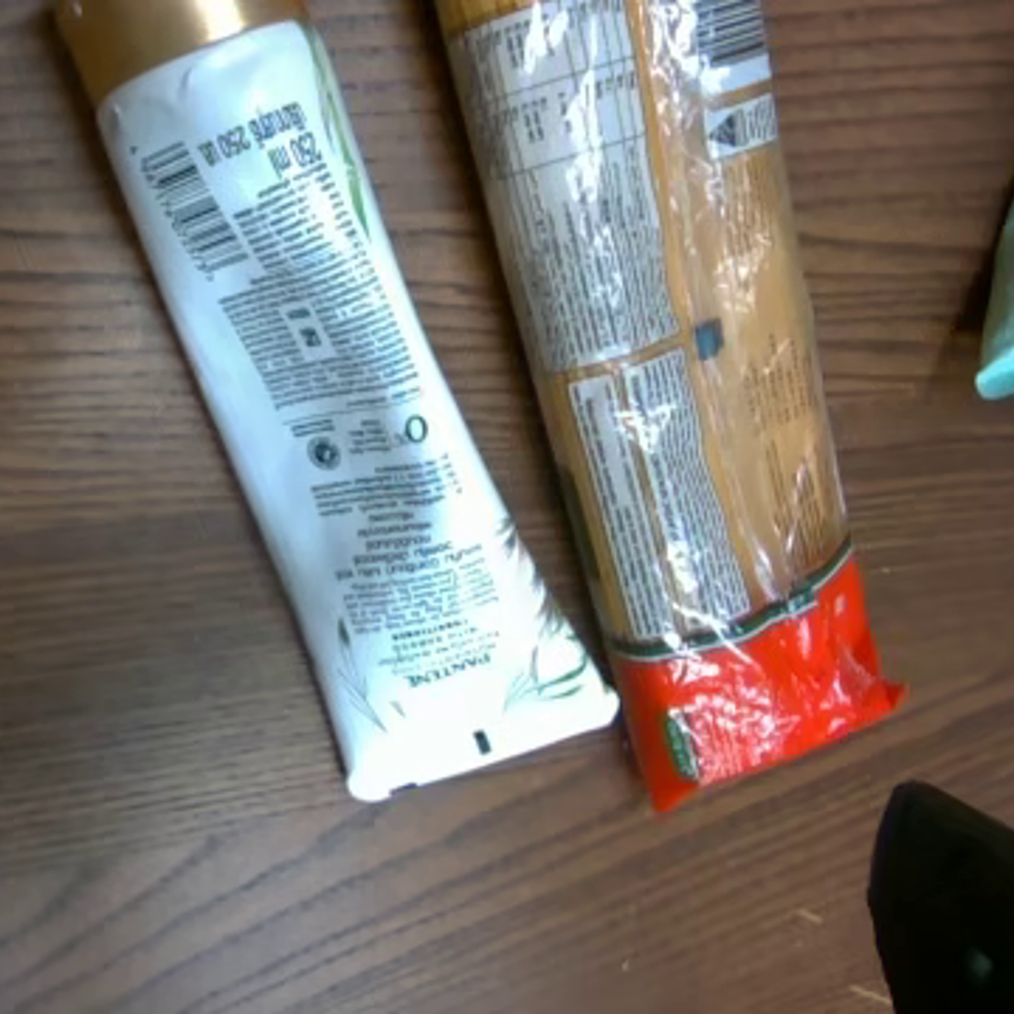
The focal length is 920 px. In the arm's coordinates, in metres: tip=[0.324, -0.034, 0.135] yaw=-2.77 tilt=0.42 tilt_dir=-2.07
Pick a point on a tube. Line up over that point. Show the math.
Tube: pixel (452, 666)
Spot straight below the gripper: (186, 537)
Error right in the image ≈ 0.059 m
Error up in the image ≈ -0.028 m
Image right, in the arm's axes = (cos(yaw), sin(yaw)) = (cos(-2.77), sin(-2.77)) = (-0.932, -0.363)
Image up, in the arm's axes = (-sin(yaw), cos(yaw)) = (0.363, -0.932)
Move = error right * image right + error up * image up = 0.059 * (-0.932, -0.363) + (-0.028) * (0.363, -0.932) = (-0.065, 0.005) m
Target = tip + move = (0.324, -0.034) + (-0.065, 0.005) = (0.259, -0.029) m
Distance to move = sqrt((-0.065)^2 + 0.005^2) = 0.065 m
Lined up before the move (within 0.02 m)? 0.065 >= 0.02, so no
